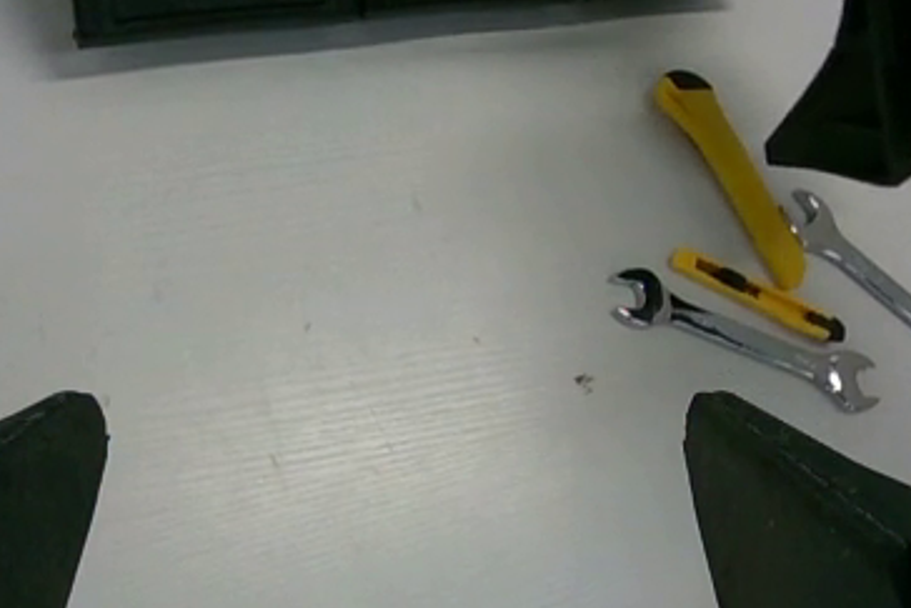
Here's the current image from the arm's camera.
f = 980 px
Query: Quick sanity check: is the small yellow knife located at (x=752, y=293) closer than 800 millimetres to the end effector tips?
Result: Yep
